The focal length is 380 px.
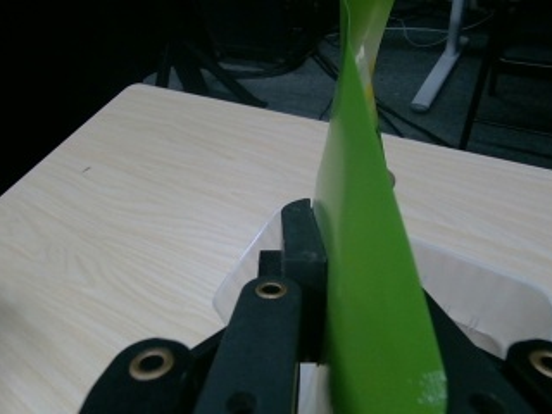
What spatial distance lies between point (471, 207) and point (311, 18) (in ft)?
5.163

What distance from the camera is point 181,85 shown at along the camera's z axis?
1700 millimetres

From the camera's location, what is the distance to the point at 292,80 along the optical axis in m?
1.713

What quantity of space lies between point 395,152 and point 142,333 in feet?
1.248

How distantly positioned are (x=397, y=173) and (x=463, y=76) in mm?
1263

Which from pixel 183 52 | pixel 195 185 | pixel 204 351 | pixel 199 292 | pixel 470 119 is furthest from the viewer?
pixel 183 52

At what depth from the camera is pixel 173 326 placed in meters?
0.408

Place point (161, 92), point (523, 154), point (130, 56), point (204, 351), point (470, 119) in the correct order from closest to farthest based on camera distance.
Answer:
point (204, 351) < point (161, 92) < point (470, 119) < point (523, 154) < point (130, 56)

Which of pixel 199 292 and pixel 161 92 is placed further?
pixel 161 92

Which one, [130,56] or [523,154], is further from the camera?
[130,56]

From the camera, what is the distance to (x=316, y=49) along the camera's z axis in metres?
1.795

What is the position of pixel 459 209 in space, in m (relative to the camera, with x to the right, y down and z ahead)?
(0.208, 0.003, 0.422)

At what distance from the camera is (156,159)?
0.588 m

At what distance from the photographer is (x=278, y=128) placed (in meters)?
0.574

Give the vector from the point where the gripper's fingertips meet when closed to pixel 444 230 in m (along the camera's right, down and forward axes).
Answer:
(0.175, 0.019, 0.297)

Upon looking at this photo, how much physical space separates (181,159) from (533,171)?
18.43 inches

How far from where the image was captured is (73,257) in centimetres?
50.1

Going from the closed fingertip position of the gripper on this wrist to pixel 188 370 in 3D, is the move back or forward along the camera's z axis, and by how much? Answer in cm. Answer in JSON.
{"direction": "back", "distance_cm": 5.4}

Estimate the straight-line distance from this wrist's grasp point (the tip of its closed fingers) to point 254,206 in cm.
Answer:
37.8

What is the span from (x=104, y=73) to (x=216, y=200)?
110.4 centimetres

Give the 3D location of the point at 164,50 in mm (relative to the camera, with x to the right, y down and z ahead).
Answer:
(-462, -649, 1553)

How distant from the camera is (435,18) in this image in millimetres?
1767

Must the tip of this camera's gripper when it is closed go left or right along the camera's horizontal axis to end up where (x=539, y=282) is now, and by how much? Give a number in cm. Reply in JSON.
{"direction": "right", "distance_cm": 24.2}

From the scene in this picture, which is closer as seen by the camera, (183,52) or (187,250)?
(187,250)

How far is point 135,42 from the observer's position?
145.3cm

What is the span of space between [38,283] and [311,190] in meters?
0.375

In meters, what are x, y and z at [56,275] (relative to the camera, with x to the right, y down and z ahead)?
(-0.288, 0.089, 0.490)
